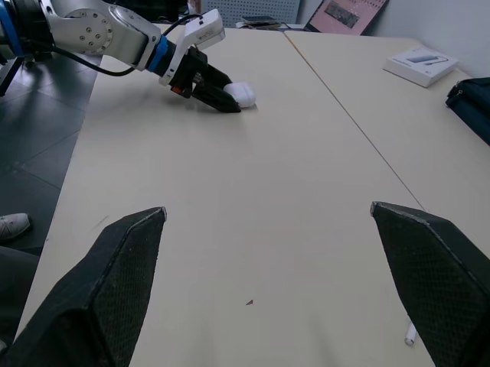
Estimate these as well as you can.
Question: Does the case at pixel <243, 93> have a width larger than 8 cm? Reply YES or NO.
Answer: NO

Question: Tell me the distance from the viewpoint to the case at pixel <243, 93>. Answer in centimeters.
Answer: 45.1 cm

